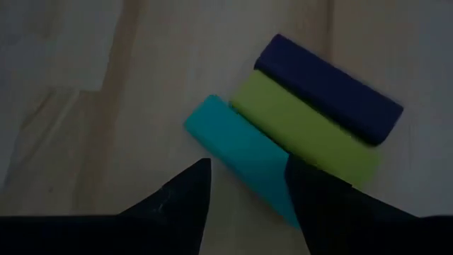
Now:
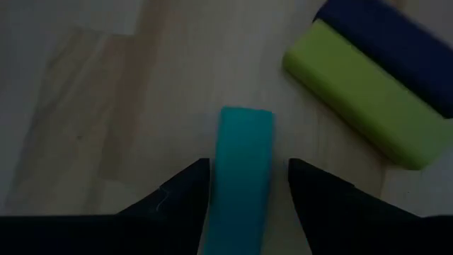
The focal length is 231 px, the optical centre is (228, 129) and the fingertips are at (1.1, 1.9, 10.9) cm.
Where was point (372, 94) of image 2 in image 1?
[306, 130]
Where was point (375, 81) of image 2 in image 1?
[307, 119]
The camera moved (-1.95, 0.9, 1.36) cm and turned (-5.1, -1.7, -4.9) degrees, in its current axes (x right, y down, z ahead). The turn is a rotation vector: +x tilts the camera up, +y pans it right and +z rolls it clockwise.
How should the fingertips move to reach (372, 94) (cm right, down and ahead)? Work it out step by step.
Match in image 1: (306, 130)
Lens distortion: small
Without the rotation = (306, 130) rotated by (5.1, 1.7, 4.9) degrees = (314, 116)
Shift in x = 314 − 372 = -58 px
Pixels from centre = 314 − 228 = 86 px
Depth = (focal length × move right − pixels from centre × move ahead) ÷ shift = (231 × (-1.95) − 86 × 1.36) ÷ (-58) = (-450.45 − 116.96) ÷ (-58) = -567.41 ÷ (-58) = 9.8 cm
Right of the camera = (x − centre x) × depth ÷ focal length = (372 − 228) × 9.8 ÷ 231 = 6.1 cm
Down from the camera = (y − centre y) × depth ÷ focal length = (94 − 129) × 9.8 ÷ 231 = -1.5 cm
From the fingertips = (right, down, depth) − fingertips = (6.1, -1.5, 9.8) − (1.1, 1.9, 10.9) = (5.0, -3.4, -1.1) cm
Between the fingers? no
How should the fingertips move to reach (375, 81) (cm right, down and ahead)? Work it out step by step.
Match in image 1: (307, 119)
Lens distortion: small
Without the rotation = (307, 119) rotated by (5.1, 1.7, 4.9) degrees = (317, 105)
Shift in x = 317 − 375 = -58 px
Pixels from centre = 317 − 228 = 89 px
Depth = (focal length × move right − pixels from centre × move ahead) ÷ shift = (231 × (-1.95) − 89 × 1.36) ÷ (-58) = (-450.45 − 121.04) ÷ (-58) = -571.49 ÷ (-58) = 9.9 cm
Right of the camera = (x − centre x) × depth ÷ focal length = (375 − 228) × 9.9 ÷ 231 = 6.3 cm
Down from the camera = (y − centre y) × depth ÷ focal length = (81 − 129) × 9.9 ÷ 231 = -2.1 cm
From the fingertips = (right, down, depth) − fingertips = (6.3, -2.1, 9.9) − (1.1, 1.9, 10.9) = (5.2, -4.0, -1.0) cm
Between the fingers? no
